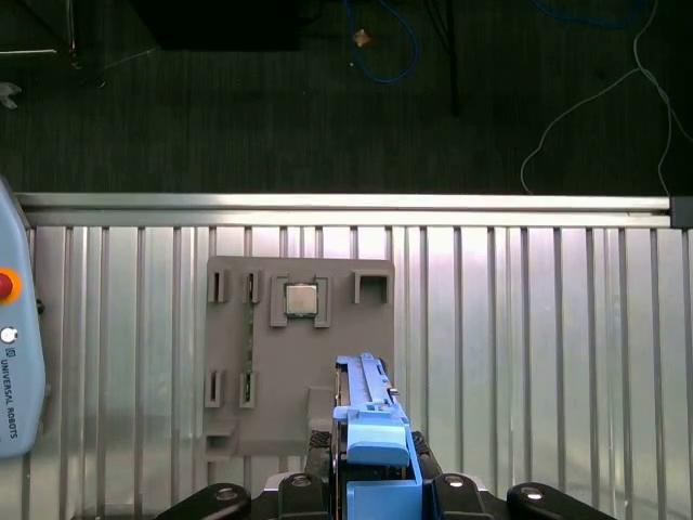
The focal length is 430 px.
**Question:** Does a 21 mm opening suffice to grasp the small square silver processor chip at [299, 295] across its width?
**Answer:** Nope

